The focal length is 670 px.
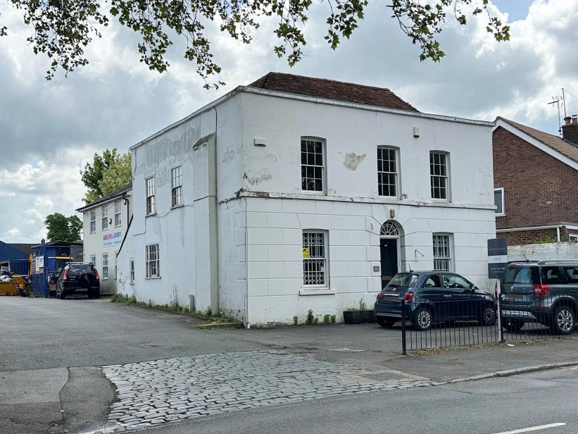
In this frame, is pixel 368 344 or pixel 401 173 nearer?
pixel 368 344

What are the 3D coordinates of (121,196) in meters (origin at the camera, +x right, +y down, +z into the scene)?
(-8.62, -1.03, 34.74)

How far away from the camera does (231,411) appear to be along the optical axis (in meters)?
8.64

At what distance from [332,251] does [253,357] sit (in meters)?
7.89

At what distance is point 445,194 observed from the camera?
2353 cm

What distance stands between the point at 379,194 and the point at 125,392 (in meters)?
13.7

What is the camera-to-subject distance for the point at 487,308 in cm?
1819

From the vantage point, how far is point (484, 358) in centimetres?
1278

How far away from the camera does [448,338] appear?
1590 cm

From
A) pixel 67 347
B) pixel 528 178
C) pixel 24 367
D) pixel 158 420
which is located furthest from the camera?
pixel 528 178

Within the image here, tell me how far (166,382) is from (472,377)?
4.93 metres

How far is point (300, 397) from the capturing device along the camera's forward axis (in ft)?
30.8

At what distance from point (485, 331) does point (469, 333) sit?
18.5 inches

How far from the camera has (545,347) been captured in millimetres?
14259

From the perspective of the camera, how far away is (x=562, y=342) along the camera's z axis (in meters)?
14.9

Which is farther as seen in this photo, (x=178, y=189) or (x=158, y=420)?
(x=178, y=189)

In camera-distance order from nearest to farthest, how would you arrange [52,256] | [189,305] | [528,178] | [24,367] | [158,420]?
[158,420] → [24,367] → [189,305] → [528,178] → [52,256]

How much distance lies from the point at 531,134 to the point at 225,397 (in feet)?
88.7

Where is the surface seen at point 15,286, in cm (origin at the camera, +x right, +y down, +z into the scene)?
(-1799, 458, 4455)

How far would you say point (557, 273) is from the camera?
53.9 ft

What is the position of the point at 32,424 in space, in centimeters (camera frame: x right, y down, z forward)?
(-309, 250, 812)

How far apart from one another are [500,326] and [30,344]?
10.5m

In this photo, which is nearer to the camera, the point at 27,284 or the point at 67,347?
the point at 67,347
